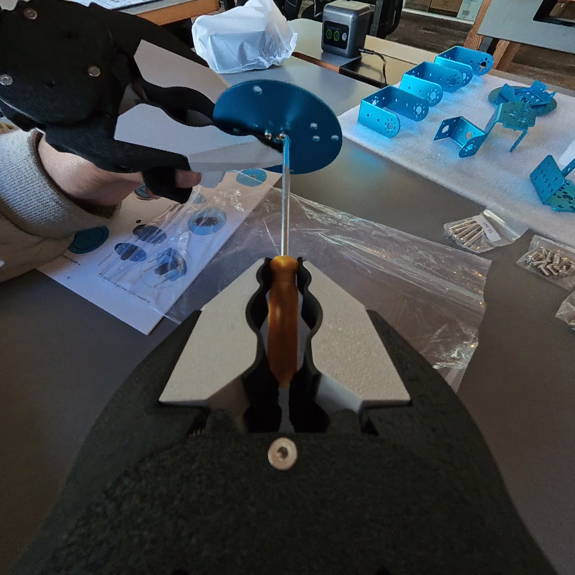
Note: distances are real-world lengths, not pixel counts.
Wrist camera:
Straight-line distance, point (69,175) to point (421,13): 181.9 in.
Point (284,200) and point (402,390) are 4.5 in apart.
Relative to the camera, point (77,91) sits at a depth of 5.2 in.
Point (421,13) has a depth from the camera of 115.5 in.
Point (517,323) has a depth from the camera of 7.1 in.
